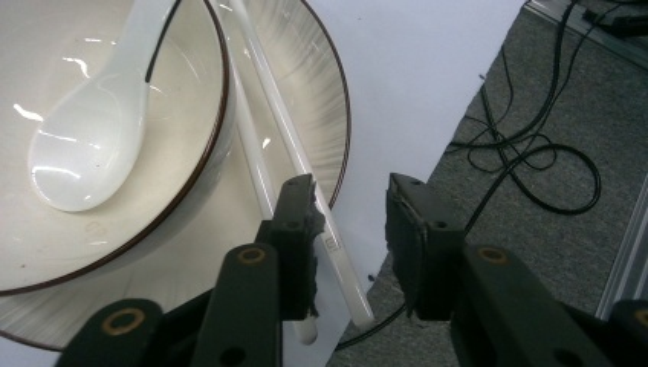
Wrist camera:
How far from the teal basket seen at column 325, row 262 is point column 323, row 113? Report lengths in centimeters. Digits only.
not in this picture
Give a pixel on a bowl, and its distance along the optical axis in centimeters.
column 113, row 230, 13.2 centimetres
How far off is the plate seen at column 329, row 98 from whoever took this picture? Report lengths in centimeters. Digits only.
14.9
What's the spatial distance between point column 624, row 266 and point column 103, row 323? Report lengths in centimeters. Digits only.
113.4
